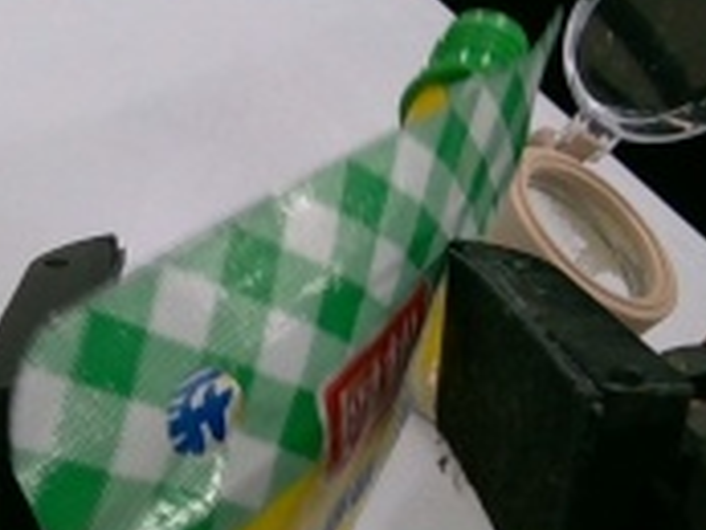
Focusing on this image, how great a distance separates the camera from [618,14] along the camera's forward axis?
35.0 centimetres

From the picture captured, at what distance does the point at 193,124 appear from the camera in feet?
1.308

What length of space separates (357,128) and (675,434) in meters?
0.404

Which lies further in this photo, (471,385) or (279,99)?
(279,99)

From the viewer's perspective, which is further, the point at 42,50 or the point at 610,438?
the point at 42,50

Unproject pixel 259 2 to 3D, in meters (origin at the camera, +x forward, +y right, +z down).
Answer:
(0.496, -0.053, -0.146)

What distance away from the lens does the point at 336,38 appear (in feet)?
1.704

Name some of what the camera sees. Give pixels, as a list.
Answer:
- green cap [463,42]

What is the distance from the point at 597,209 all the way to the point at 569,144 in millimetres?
28

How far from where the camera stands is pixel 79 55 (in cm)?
38.1

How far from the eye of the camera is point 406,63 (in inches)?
21.53

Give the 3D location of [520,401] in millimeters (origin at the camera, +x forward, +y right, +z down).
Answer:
(89, 16, 13)

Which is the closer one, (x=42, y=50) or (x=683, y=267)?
(x=42, y=50)

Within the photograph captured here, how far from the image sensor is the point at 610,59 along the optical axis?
361 mm

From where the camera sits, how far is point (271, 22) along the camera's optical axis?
1.612 ft

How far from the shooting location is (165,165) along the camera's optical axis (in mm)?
370

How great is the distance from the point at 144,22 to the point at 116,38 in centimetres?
2.6

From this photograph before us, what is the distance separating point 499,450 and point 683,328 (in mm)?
477
